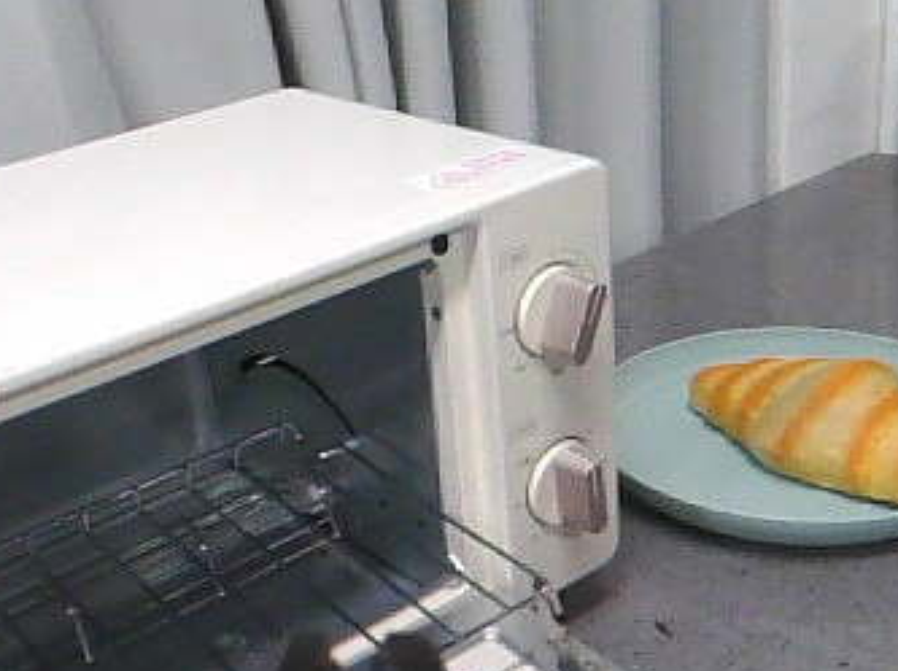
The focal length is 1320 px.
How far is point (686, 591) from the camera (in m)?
0.581
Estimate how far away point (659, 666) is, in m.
0.537
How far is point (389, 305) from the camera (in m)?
0.516
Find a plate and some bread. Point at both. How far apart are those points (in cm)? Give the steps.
Plate: pixel (680, 462), depth ≈ 67.0 cm
Bread: pixel (834, 421), depth ≈ 62.4 cm
Gap across the image ≈ 6.4 cm
Depth gap = 67.0 − 62.4 = 4.6 cm
Total distance = √(gap across the image² + depth gap²) = √(6.4² + 4.6²) = 7.9 cm
